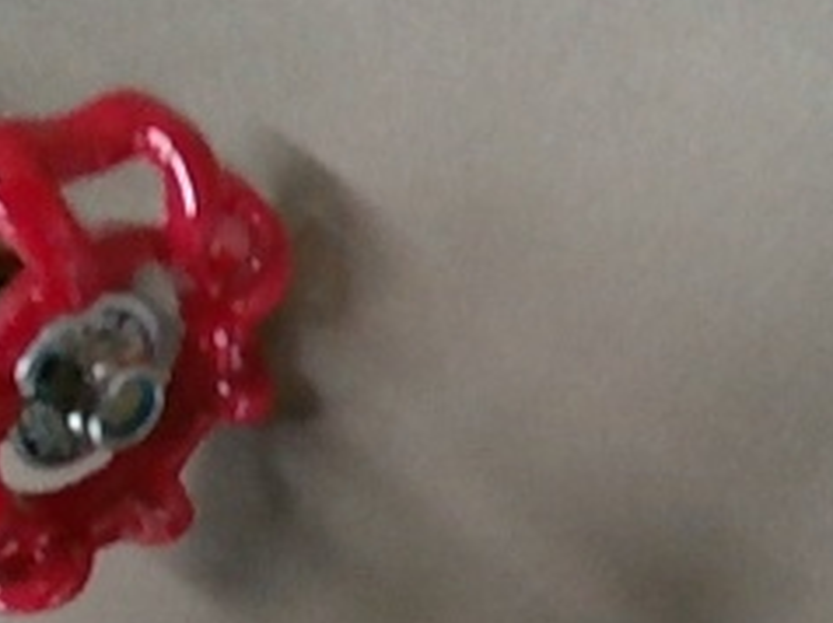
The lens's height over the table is 5.2 in.
